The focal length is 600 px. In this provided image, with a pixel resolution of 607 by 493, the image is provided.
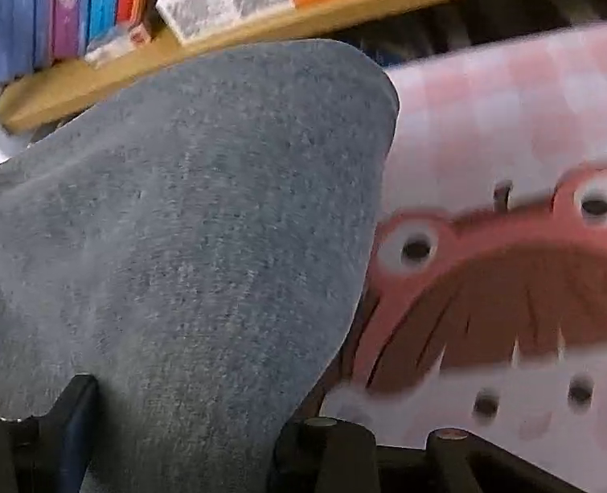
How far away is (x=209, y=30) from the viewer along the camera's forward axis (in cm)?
37.9

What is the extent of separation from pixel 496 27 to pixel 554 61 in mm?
160

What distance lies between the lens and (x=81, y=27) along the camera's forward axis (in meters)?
0.438

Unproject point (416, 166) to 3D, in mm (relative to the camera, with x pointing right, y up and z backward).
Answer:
(57, 39, -295)

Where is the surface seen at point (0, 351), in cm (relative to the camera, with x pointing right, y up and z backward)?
(-7.6, -2.7, -13.6)

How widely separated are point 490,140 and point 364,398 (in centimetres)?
14.2

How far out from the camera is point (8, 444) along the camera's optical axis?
7.7 centimetres

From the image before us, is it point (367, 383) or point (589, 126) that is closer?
point (367, 383)

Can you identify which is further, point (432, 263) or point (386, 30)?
point (386, 30)

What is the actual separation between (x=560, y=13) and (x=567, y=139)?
0.220m

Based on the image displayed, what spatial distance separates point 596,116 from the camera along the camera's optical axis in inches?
10.56

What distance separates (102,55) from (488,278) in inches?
13.03

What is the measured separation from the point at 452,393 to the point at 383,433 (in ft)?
0.097

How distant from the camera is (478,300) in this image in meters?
0.236

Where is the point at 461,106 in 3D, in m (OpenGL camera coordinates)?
(0.087, 0.073, -0.309)

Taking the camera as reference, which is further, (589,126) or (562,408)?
(589,126)

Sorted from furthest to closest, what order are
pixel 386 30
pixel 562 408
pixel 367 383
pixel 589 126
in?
1. pixel 386 30
2. pixel 589 126
3. pixel 367 383
4. pixel 562 408

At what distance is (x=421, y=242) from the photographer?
0.265m

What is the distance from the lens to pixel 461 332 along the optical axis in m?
0.230

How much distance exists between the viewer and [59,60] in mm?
474

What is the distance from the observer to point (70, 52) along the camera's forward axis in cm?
45.7

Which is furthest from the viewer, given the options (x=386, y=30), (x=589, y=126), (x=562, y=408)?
(x=386, y=30)

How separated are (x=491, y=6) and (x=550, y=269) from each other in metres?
0.306
